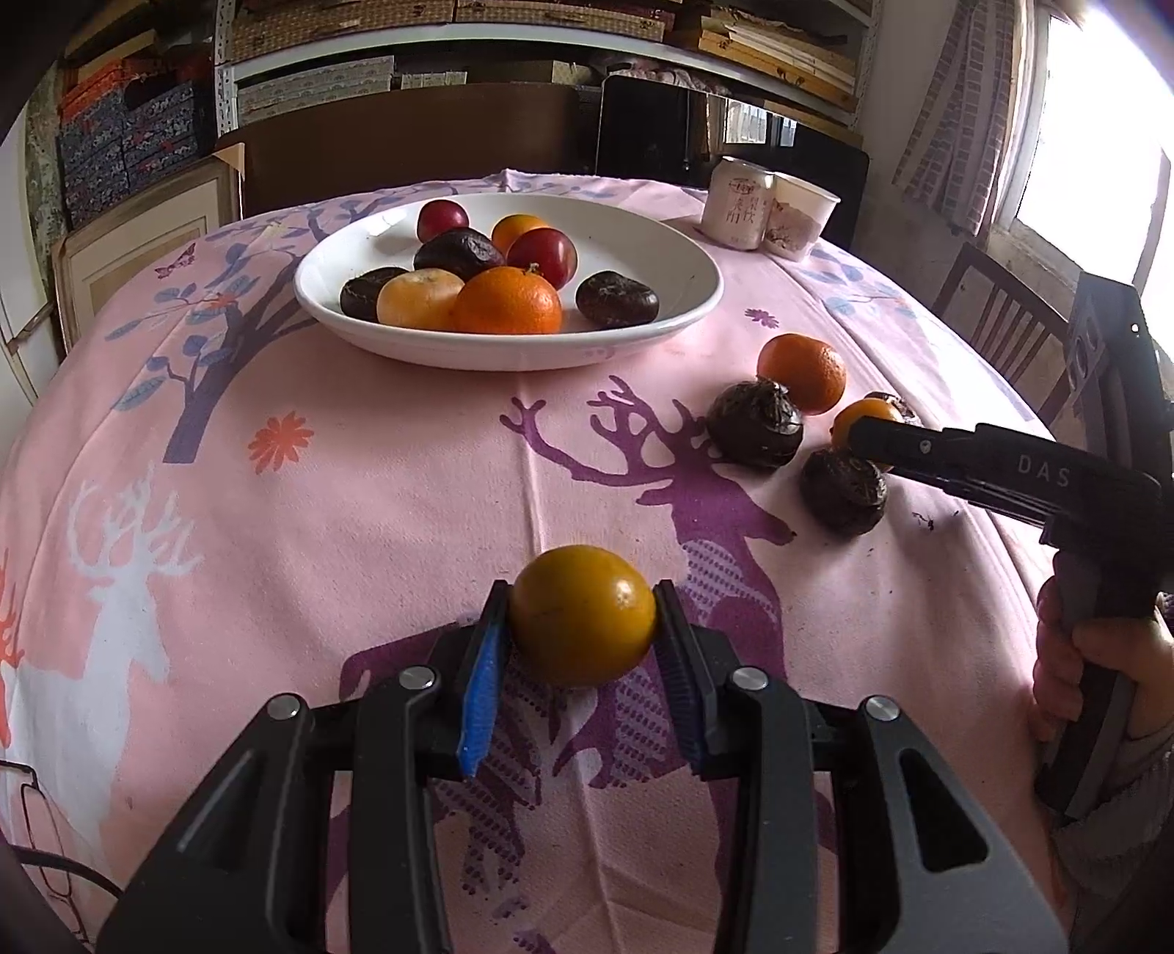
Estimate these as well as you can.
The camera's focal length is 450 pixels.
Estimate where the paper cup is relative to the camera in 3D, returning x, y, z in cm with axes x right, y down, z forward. (21.4, -26.9, 34.4)
